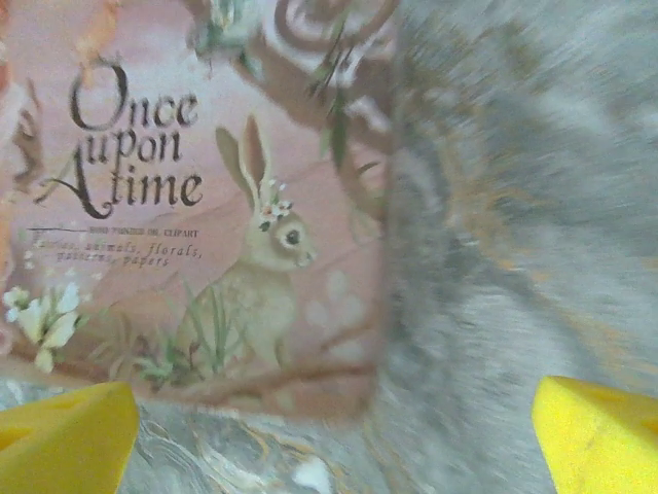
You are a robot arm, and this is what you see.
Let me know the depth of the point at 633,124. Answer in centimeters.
Roughly 18.1 cm.

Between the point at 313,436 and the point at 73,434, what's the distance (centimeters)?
It comes to 15.2 cm.

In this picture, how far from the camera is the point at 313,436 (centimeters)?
20.6 cm.

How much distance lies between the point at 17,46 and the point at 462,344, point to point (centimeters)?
It's about 23.0 cm.

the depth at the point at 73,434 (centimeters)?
The depth is 7.3 cm.

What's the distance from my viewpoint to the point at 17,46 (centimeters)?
16.0 cm from the camera.

